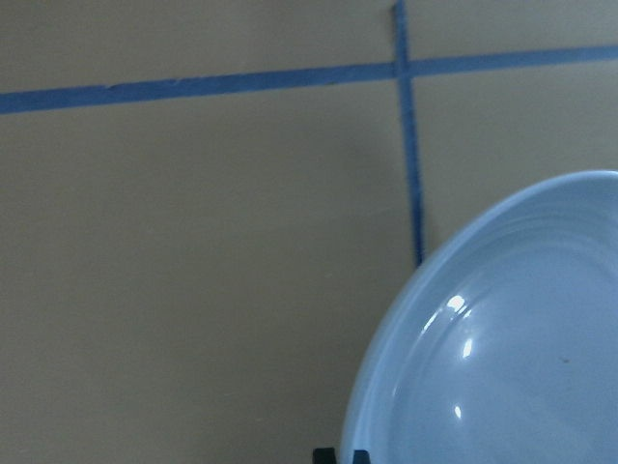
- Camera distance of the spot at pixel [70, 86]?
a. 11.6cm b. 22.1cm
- b. 22.1cm
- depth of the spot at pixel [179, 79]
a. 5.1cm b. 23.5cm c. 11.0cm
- b. 23.5cm
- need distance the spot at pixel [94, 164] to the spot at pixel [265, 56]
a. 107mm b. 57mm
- a. 107mm
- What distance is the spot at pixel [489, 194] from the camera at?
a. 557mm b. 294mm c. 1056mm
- b. 294mm
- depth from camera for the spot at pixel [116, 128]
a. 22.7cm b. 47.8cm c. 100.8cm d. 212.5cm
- a. 22.7cm
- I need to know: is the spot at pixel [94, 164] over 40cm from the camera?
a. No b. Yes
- a. No
